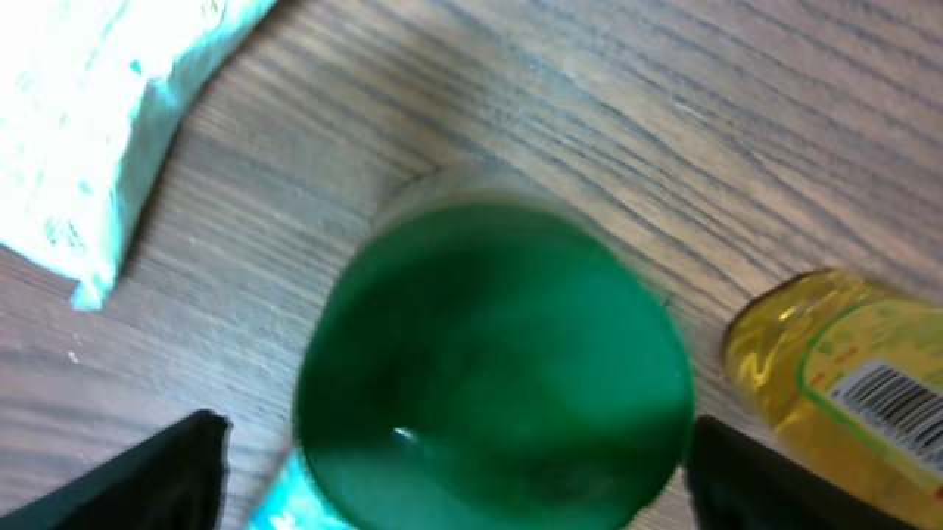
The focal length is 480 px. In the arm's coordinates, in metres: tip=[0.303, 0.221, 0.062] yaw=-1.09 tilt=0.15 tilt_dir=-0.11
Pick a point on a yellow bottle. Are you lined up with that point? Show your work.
Yellow bottle: at (833, 355)
Going straight down, the gripper lands at: (450, 304)
Error right in the picture ≈ 0.107 m
Error up in the picture ≈ -0.003 m
Picture right, in the arm's axes = (cos(yaw), sin(yaw)) = (cos(-1.09), sin(-1.09)) = (0.462, -0.887)
Picture up, in the arm's axes = (-sin(yaw), cos(yaw)) = (0.887, 0.462)
Move = error right · picture right + error up · picture up = 0.107 · (0.462, -0.887) + (-0.003) · (0.887, 0.462) = (0.047, -0.096) m
Goal = tip + move = (0.303, 0.221) + (0.047, -0.096) = (0.350, 0.125) m
Distance to move = √(0.047² + (-0.096)²) = 0.107 m
Lined up (within 0.02 m)? 0.107 ≥ 0.02, so no
